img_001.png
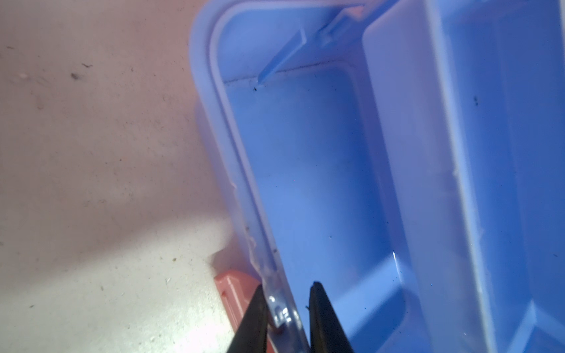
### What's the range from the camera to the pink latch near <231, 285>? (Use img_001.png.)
13.3 centimetres, roughly.

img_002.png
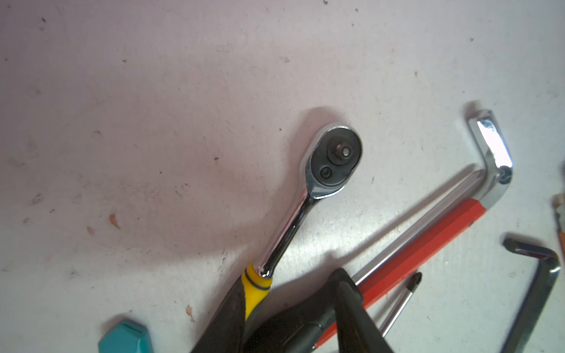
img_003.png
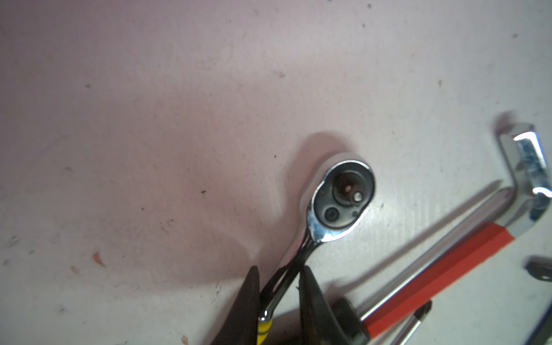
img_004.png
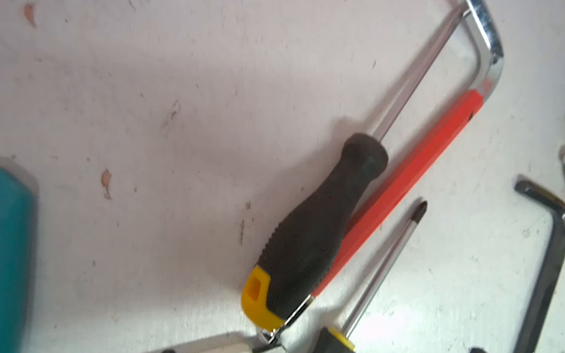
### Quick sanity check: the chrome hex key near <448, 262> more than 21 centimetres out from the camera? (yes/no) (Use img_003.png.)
no

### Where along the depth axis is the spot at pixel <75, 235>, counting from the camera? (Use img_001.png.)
Estimated at 11.0 centimetres.

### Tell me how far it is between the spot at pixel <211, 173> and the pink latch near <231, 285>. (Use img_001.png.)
Around 6.4 centimetres, point to point.

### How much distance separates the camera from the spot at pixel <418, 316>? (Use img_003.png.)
Estimated at 11.7 centimetres.

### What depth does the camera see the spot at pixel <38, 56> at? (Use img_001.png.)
The camera is 10.2 centimetres from the spot at pixel <38, 56>.

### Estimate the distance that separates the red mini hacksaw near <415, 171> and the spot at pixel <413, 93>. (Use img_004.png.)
I get 3.8 centimetres.

